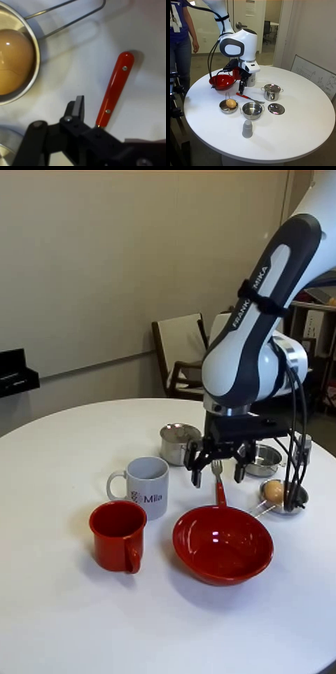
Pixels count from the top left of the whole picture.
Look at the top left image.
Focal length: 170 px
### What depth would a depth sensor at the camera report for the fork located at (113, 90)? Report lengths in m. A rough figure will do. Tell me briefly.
Looks like 0.18 m.

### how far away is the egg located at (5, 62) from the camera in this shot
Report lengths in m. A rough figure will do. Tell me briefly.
Depth: 0.15 m.

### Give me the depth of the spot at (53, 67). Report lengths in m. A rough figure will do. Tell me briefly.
Somewhere near 0.19 m.

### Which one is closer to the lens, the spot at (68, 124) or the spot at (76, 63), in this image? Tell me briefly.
The spot at (68, 124).

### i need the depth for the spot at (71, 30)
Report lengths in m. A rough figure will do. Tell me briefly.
Close to 0.18 m.

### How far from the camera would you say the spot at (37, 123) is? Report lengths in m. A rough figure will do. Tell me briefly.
I'd say 0.11 m.

